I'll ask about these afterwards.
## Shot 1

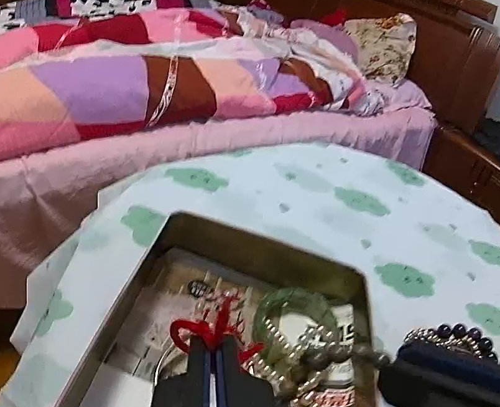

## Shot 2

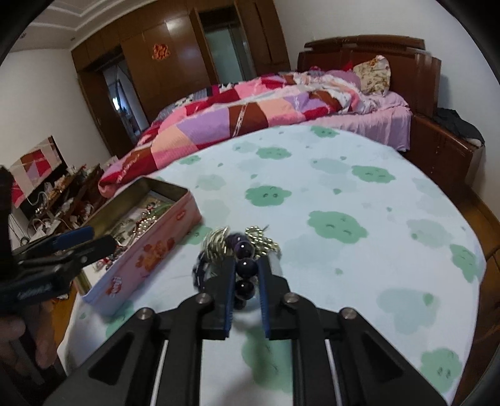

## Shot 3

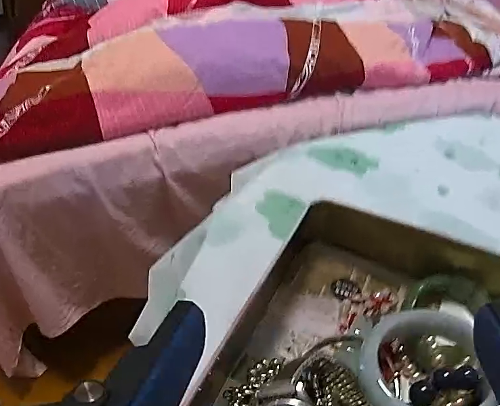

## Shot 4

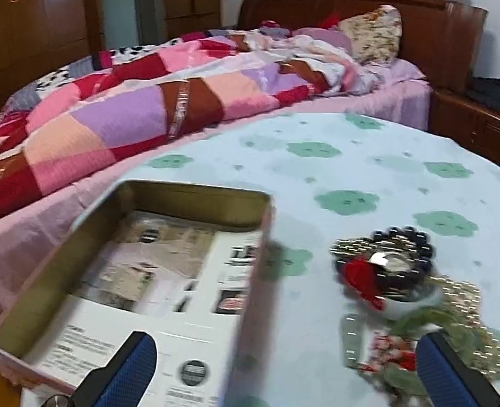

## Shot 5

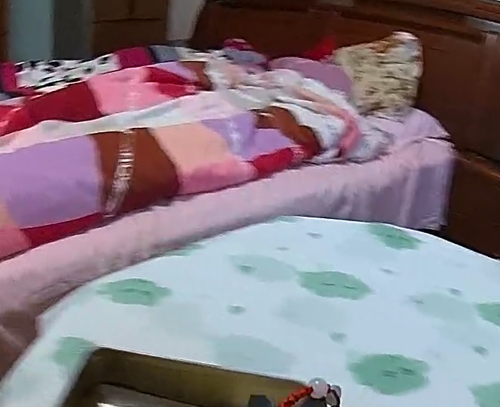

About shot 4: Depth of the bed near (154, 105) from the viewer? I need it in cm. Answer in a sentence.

In camera coordinates, the bed near (154, 105) has a depth of 84.9 cm.

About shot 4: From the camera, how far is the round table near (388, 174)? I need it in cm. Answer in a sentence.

The round table near (388, 174) lies at roughly 37.3 cm from the camera.

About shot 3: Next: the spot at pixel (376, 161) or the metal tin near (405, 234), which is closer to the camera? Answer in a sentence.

From the camera's viewpoint, the closer of the spot at pixel (376, 161) and the metal tin near (405, 234) is the metal tin near (405, 234).

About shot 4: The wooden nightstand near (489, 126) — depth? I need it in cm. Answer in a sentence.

The scene depth at the wooden nightstand near (489, 126) is 111.4 cm.

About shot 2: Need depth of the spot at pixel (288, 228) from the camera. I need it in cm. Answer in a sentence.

The z-distance from the camera to the spot at pixel (288, 228) is 21.5 cm.

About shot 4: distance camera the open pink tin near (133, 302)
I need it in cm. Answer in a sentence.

The camera sees the open pink tin near (133, 302) at a depth of 22.9 cm.

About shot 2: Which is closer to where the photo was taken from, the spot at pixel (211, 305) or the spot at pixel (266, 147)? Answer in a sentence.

Comparing the spot at pixel (211, 305) and the spot at pixel (266, 147), the smaller distance from the camera belongs to the spot at pixel (211, 305).

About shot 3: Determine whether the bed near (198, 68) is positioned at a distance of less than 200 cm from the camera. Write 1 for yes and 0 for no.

1

